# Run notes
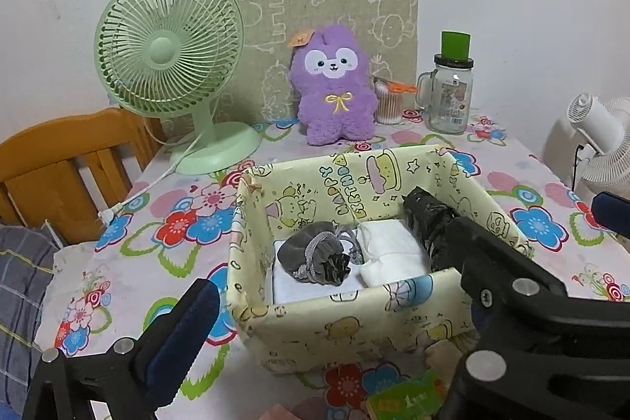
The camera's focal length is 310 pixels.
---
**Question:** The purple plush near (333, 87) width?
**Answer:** 13.5 centimeters

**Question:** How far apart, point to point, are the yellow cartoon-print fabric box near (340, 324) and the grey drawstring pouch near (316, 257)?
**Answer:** 9.9 centimeters

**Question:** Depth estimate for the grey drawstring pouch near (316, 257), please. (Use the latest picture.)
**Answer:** 25.0 centimeters

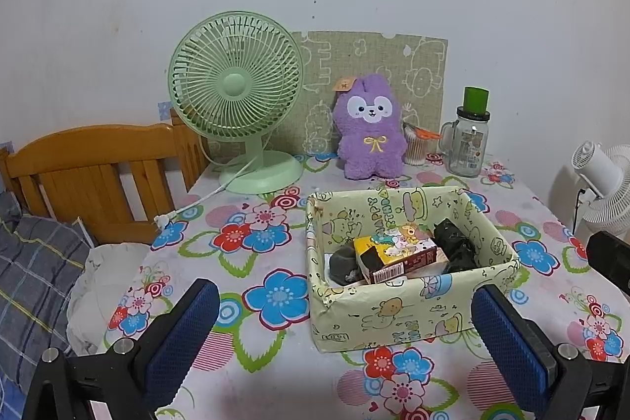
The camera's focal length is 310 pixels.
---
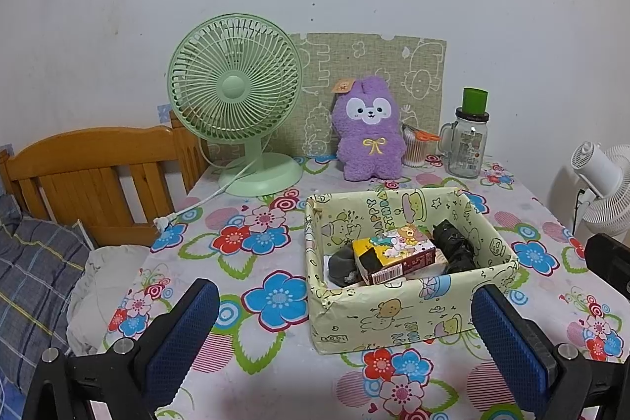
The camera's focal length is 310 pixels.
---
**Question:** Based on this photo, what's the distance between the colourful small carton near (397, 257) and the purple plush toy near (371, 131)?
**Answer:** 34.5 centimeters

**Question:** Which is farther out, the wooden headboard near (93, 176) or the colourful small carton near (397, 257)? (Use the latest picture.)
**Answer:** the wooden headboard

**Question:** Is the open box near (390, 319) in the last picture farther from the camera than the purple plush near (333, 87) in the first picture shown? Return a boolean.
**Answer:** false

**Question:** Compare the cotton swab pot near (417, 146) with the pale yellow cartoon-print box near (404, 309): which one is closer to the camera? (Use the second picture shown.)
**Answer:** the pale yellow cartoon-print box

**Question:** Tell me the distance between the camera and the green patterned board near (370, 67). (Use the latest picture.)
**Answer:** 62.7 centimeters

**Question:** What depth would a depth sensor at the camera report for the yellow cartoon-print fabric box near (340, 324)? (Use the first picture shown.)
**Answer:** 15.4 centimeters

